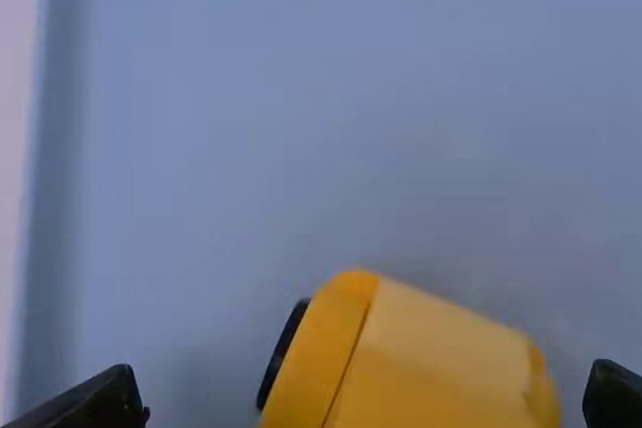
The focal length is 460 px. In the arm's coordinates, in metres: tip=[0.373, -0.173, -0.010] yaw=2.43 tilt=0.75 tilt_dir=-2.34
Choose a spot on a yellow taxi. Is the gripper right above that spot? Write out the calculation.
Yellow taxi: at (430, 404)
Going straight down, the gripper lands at: (363, 388)
Offset right in the image ≈ 0.011 m
Offset up in the image ≈ -0.001 m
Image right, in the arm's axes = (cos(yaw), sin(yaw)) = (cos(2.43), sin(2.43)) = (-0.757, 0.653)
Image up, in the arm's axes = (-sin(yaw), cos(yaw)) = (-0.653, -0.757)
Move = offset right × image right + offset up × image up = 0.011 × (-0.757, 0.653) + (-0.001) × (-0.653, -0.757) = (-0.008, 0.008) m
New position = tip + move = (0.373, -0.173) + (-0.008, 0.008) = (0.365, -0.165) m
Length of the move = √((-0.008)² + 0.008²) = 0.011 m
Lined up (within 0.02 m)? 0.011 < 0.02, so yes
